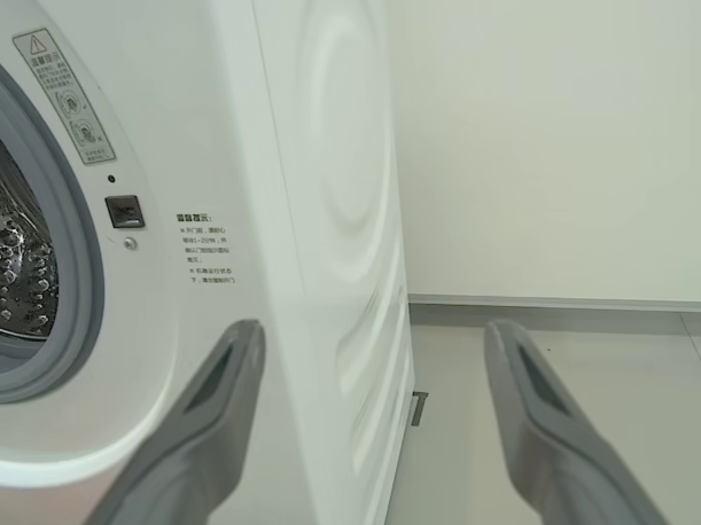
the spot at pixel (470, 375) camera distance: 0.92 m
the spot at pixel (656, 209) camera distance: 0.85 m
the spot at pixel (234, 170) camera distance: 0.31 m
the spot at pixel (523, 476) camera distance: 0.08 m
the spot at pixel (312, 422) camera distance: 0.41 m
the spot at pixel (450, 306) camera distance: 1.13 m
